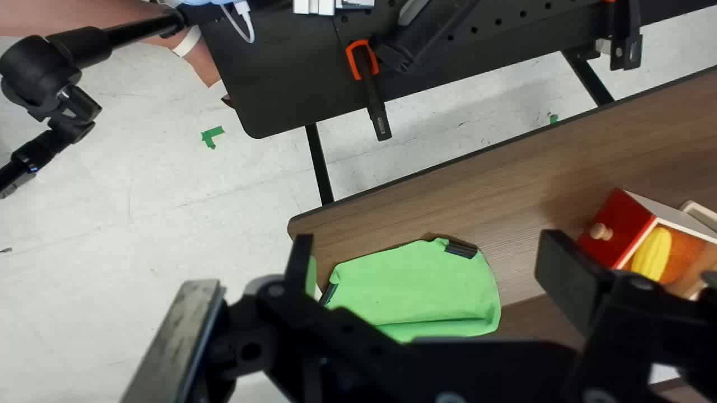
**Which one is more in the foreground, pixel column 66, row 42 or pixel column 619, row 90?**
pixel column 66, row 42

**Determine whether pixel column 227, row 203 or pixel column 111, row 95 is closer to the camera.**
pixel column 111, row 95

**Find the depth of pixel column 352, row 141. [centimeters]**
about 135 cm

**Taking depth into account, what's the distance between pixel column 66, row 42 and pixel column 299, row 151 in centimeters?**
about 105 cm

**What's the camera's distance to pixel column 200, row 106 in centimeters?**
about 125 cm

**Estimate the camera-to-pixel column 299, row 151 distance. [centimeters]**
about 133 cm

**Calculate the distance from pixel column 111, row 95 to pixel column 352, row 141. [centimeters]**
about 74 cm

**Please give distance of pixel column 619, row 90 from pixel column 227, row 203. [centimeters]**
about 134 cm

